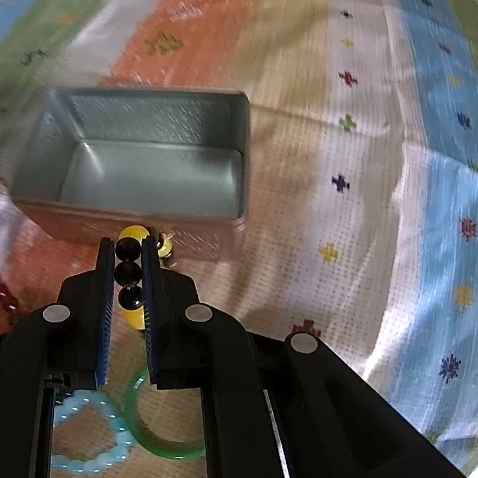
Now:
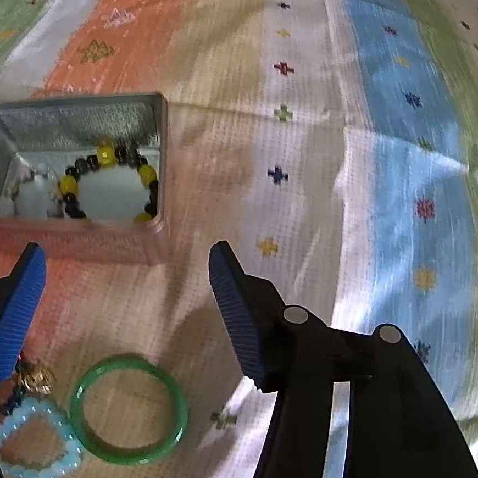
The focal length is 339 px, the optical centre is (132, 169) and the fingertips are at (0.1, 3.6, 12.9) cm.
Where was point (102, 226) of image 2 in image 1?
[181, 221]
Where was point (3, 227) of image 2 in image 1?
[71, 214]
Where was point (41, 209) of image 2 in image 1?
[109, 198]
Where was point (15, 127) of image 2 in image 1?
[86, 113]
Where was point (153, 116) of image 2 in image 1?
[230, 115]
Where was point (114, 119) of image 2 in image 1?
[190, 114]
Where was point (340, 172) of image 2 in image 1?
[398, 186]
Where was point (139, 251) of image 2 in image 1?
[214, 248]
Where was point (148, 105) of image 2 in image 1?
[227, 103]
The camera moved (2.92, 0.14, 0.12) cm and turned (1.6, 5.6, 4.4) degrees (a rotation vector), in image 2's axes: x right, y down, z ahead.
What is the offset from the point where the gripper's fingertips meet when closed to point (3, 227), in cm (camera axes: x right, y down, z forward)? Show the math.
In image 1: (71, 214)
Lens distortion: too large to triangulate
Estimated depth ≈ 18.3 cm
Right of the camera ≈ -7.4 cm
Down from the camera ≈ 3.3 cm
Offset = (right, down, depth) - fingertips = (-7.4, 3.3, 18.3) - (0.1, 3.6, 12.9) = (-7.5, -0.3, 5.4) cm
Between the fingers? no
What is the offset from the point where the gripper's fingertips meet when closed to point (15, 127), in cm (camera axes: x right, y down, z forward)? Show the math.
In image 1: (86, 113)
Lens distortion: too large to triangulate
Estimated depth ≈ 25.6 cm
Right of the camera ≈ -9.3 cm
Down from the camera ≈ -3.3 cm
Offset = (right, down, depth) - fingertips = (-9.3, -3.3, 25.6) - (0.1, 3.6, 12.9) = (-9.4, -6.9, 12.7) cm
Between the fingers? no
